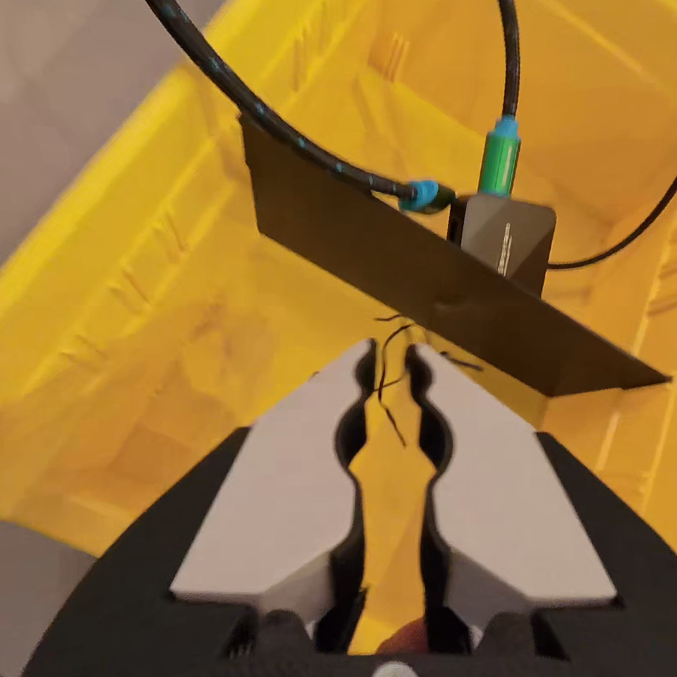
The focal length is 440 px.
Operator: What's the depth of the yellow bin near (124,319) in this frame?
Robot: 16.2 centimetres, roughly.
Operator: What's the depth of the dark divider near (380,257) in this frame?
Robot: 20.0 centimetres, roughly.
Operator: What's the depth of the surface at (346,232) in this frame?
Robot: 19.6 centimetres, roughly.
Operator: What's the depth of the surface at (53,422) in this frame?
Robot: 14.8 centimetres, roughly.
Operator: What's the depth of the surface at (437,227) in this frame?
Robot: 25.9 centimetres, roughly.
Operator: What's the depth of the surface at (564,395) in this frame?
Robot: 22.7 centimetres, roughly.
